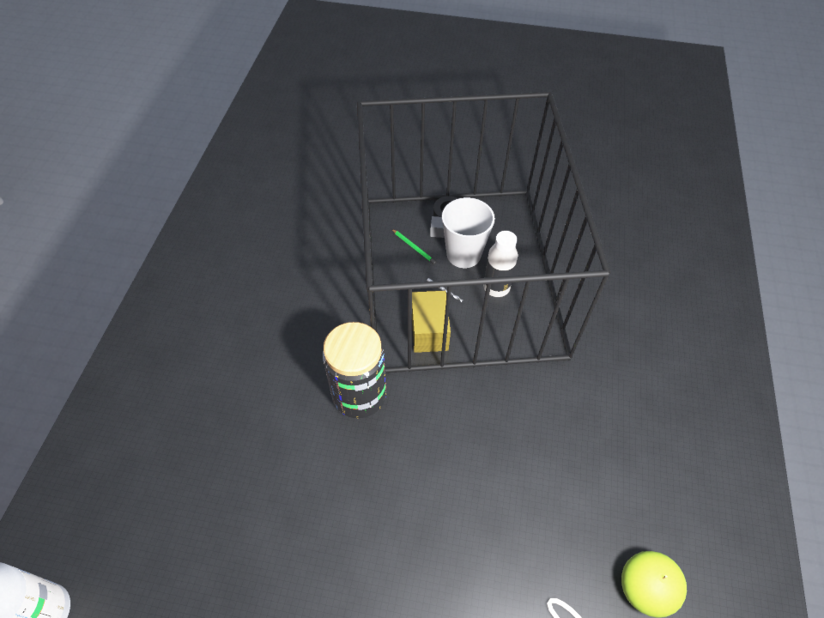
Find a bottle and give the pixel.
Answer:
(501, 262)

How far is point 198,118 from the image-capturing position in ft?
7.316

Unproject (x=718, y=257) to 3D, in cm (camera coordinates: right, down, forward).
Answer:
(51.9, -8.8, 104.1)

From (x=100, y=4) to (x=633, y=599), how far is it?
9.793 ft

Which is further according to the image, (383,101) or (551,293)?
(551,293)

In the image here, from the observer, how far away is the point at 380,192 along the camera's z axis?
1.120m

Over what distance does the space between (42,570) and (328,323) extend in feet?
1.600

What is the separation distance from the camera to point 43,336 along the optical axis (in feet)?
5.626

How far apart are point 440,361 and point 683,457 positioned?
0.359 meters

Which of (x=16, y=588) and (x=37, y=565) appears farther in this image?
(x=37, y=565)

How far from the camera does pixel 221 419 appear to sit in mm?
873

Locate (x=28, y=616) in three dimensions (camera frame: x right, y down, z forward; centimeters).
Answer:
(-41.3, 33.1, 66.2)

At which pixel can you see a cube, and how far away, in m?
(437, 227), 1.042 m

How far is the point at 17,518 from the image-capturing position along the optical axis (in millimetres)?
795

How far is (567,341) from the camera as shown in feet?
3.074

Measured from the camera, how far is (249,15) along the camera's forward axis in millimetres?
2596

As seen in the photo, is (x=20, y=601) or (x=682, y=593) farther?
(x=682, y=593)

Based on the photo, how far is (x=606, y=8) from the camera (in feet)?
8.660

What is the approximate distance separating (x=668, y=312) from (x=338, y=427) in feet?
1.794
